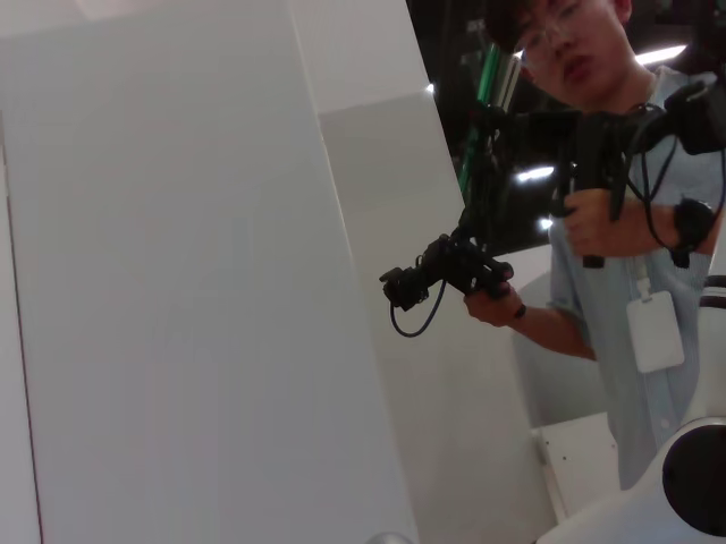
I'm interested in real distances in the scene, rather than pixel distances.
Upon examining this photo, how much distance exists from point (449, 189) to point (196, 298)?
1.259 meters

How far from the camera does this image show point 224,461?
0.767 metres

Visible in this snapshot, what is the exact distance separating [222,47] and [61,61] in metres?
0.208

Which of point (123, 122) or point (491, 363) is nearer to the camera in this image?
point (123, 122)

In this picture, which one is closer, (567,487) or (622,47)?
(622,47)

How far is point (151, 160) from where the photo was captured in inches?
34.09

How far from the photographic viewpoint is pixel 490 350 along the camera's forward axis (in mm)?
1811

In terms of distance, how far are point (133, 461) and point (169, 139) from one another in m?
0.392

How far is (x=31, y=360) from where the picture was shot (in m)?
0.798

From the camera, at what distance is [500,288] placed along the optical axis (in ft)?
3.663

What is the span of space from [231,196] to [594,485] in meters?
1.199

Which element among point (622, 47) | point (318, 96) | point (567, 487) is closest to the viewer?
point (622, 47)

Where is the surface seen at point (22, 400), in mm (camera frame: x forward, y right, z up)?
(779, -372, -140)

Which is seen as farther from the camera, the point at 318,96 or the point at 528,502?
the point at 318,96

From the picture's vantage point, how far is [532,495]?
1.696 meters

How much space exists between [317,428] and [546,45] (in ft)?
2.119

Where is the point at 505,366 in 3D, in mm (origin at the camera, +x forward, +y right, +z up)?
(1797, 389, -237)

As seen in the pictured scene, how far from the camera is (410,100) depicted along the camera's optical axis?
2.052 metres

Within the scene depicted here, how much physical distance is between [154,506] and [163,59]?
0.556 meters

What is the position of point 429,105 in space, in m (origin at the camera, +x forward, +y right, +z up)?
(2.042, 0.218, 0.501)

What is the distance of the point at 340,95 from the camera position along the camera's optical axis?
206.3cm

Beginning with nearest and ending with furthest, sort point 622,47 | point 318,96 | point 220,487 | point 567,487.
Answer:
point 220,487, point 622,47, point 567,487, point 318,96

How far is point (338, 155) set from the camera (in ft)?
6.583
